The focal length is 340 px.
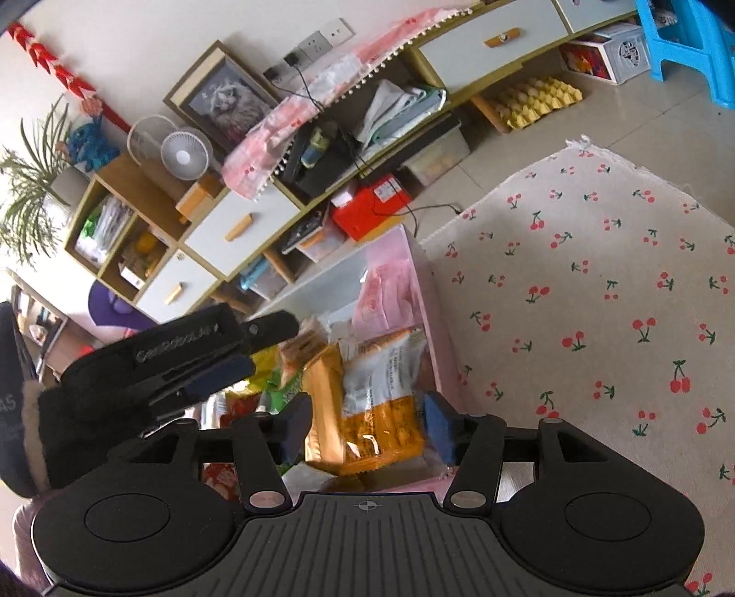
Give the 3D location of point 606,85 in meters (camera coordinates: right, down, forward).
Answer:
(0.770, -0.750, 0.715)

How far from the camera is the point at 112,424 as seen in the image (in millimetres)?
100

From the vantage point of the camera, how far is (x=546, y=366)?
6.75 inches

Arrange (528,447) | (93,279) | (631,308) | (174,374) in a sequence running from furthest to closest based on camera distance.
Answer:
(93,279)
(631,308)
(174,374)
(528,447)

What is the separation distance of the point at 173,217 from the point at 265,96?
1.673 ft

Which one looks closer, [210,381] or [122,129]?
[210,381]

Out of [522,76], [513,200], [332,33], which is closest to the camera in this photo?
[513,200]

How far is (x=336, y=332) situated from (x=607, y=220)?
0.21 metres

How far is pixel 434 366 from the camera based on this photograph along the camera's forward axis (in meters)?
0.17

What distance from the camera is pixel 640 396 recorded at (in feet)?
0.41

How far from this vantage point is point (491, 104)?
2.909 feet

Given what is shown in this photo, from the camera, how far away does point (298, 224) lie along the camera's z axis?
1059mm

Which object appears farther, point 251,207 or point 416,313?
point 251,207

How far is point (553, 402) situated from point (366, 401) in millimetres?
100

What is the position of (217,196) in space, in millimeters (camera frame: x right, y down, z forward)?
(-447, -353, 900)

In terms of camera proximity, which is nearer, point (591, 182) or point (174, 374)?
point (174, 374)

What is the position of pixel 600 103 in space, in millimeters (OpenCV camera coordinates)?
(692, -639, 701)

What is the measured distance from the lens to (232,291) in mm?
1214

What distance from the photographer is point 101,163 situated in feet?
2.81

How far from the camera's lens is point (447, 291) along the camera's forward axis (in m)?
0.25

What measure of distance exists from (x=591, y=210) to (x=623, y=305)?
0.08 meters

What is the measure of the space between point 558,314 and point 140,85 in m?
1.38

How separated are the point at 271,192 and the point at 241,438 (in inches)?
37.74
